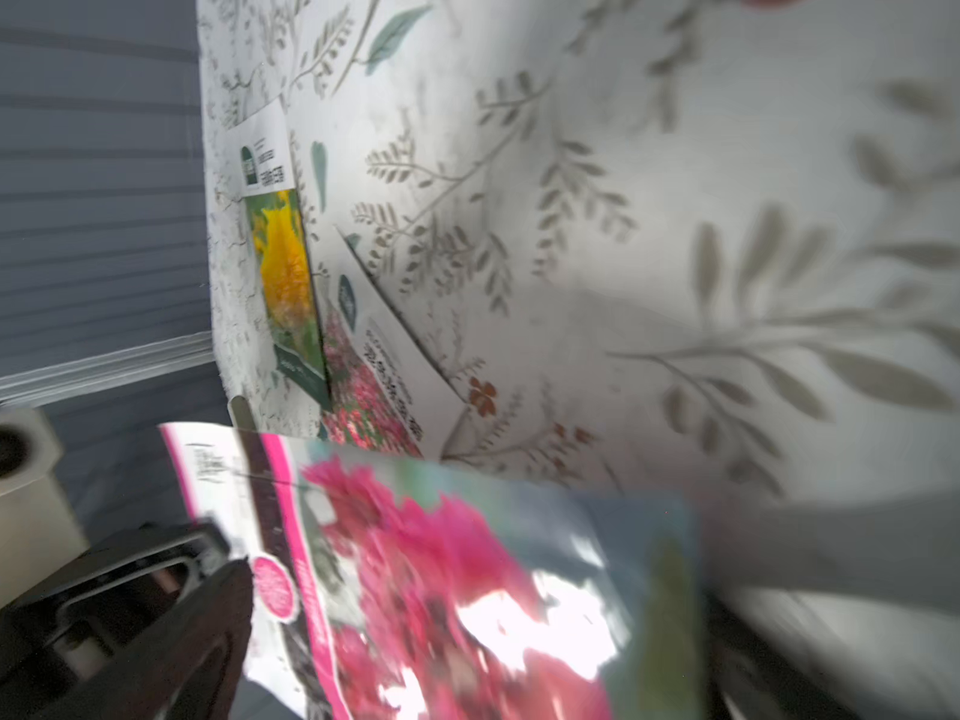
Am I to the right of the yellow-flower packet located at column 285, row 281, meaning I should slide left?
Yes
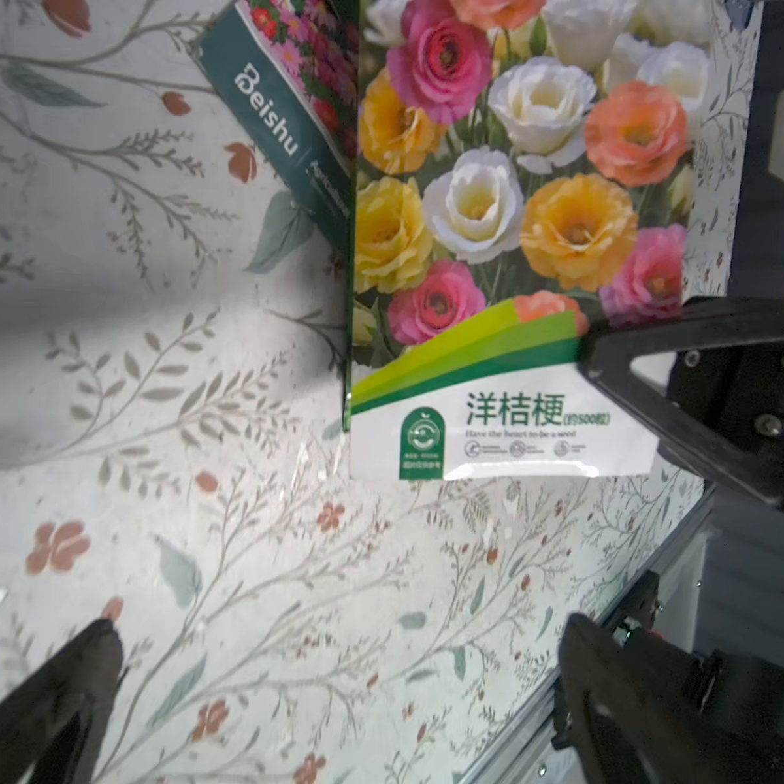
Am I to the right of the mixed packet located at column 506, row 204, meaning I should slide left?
No
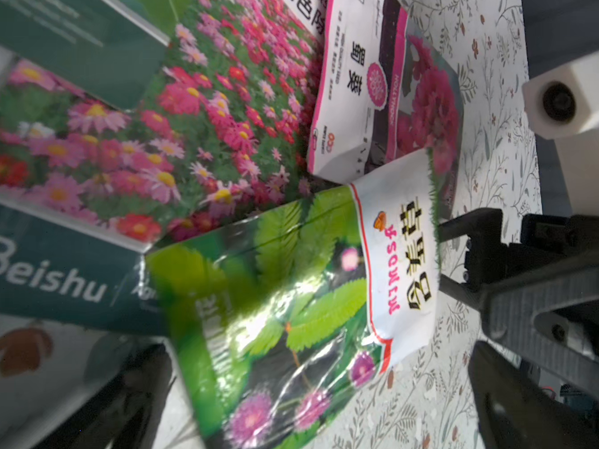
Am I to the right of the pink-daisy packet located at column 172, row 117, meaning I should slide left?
Yes
